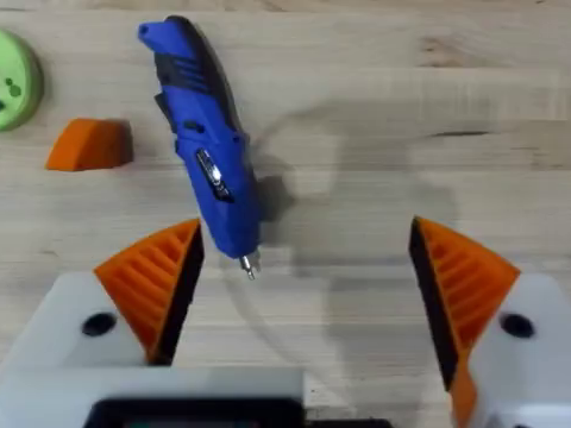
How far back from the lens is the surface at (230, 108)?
About 384 mm.

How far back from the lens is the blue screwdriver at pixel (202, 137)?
About 348 mm.

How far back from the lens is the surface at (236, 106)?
About 384 mm.

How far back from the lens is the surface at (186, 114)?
About 348 mm.

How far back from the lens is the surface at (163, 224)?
About 397 mm.

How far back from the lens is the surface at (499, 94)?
About 383 mm.

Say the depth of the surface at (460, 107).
About 385 mm.

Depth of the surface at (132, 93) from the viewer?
About 382 mm.

